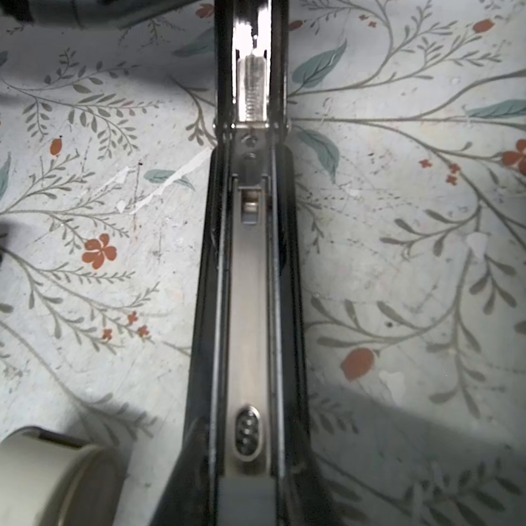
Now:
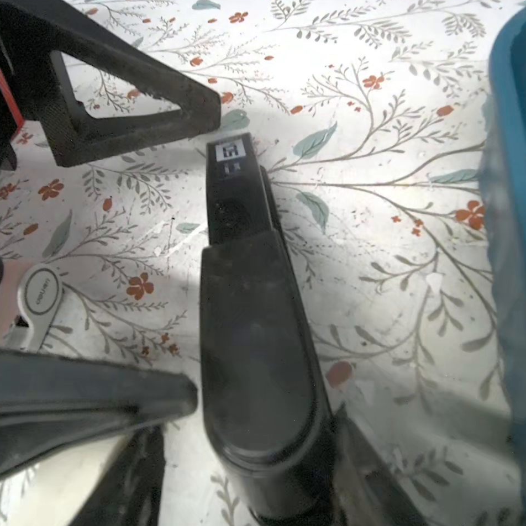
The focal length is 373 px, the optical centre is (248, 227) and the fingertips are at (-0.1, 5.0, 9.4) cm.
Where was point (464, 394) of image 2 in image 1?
[520, 390]
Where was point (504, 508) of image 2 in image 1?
out of view
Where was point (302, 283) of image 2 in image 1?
[307, 246]
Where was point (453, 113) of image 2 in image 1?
[494, 29]
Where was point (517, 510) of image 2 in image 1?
out of view
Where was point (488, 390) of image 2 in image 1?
out of view
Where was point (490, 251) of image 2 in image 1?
out of view
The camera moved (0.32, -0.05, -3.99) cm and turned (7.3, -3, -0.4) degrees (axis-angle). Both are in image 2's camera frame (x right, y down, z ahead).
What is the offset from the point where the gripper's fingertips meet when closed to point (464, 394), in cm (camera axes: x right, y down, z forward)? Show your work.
In image 1: (520, 390)
Lens distortion: small
Corrected for the turn = (520, 390) rotated by (-7.3, 3, 0.4) degrees = (571, 461)
Shift in x = 571 - 464 = 107 px
Pixels from centre = 571 - 248 = 323 px
Depth = (focal length * move right - pixels from centre * move ahead) / shift = (373 * 0.32 - 323 * (-3.99)) / 107 = (119.36 - (-1288.77)) / 107 = 1408.13 / 107 = 13.2 cm
Right of the camera: about 7.7 cm
Down from the camera: about 5.6 cm
Offset = (right, down, depth) - fingertips = (7.7, 5.6, 13.2) - (-0.1, 5.0, 9.4) = (7.8, 0.6, 3.8) cm
Is that point where the fingertips would close? no
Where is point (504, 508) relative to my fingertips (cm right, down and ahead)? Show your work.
In image 1: out of view, so can't triangulate
Estimated depth: about 11.4 cm
Right of the camera: about 7.9 cm
Down from the camera: about 8.1 cm
Offset = (right, down, depth) - fingertips = (7.9, 8.1, 11.4) - (-0.1, 5.0, 9.4) = (8.0, 3.1, 2.0) cm
Is that point where the fingertips would close? no
